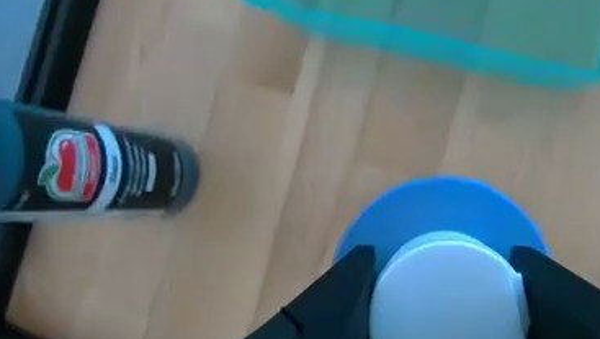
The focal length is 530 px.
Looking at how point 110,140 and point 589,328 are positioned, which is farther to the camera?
point 110,140

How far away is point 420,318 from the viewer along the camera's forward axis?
0.275ft

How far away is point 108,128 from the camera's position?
0.882 feet

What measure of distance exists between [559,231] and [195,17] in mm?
247

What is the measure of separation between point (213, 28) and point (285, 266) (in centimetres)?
14.9

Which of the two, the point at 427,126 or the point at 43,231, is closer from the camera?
the point at 427,126

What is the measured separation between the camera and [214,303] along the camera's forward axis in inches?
12.64

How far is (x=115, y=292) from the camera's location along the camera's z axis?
0.346 meters

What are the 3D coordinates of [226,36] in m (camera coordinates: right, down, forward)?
(-0.042, -0.079, 0.331)

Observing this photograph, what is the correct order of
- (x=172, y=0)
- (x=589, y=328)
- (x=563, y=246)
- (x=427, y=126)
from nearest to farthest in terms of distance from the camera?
(x=589, y=328), (x=563, y=246), (x=427, y=126), (x=172, y=0)

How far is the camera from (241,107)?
0.324 metres

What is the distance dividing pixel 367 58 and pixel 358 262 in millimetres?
220

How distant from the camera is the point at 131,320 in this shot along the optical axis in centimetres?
34.0

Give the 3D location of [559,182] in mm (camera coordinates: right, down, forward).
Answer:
(133, 7, 255)

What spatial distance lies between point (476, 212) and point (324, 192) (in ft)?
0.655

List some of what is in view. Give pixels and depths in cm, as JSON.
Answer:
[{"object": "white cap", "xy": [447, 318], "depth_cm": 8.3}, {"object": "grey bottle", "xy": [44, 172], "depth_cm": 22.9}]

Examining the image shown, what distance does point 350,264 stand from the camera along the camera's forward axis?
0.094 metres

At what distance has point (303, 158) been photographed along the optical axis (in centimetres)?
30.8
